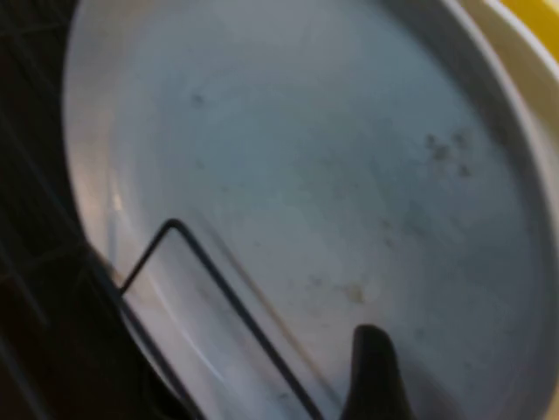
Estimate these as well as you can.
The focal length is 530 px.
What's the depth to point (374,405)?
about 8.3 cm
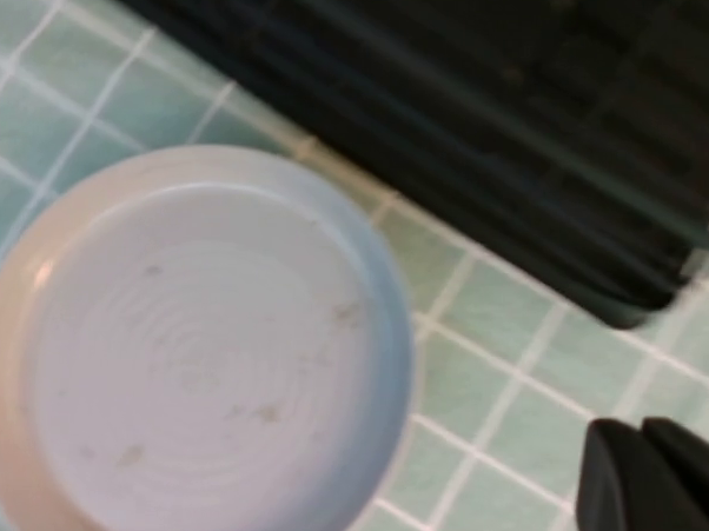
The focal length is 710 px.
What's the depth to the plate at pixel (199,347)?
about 33.2 cm
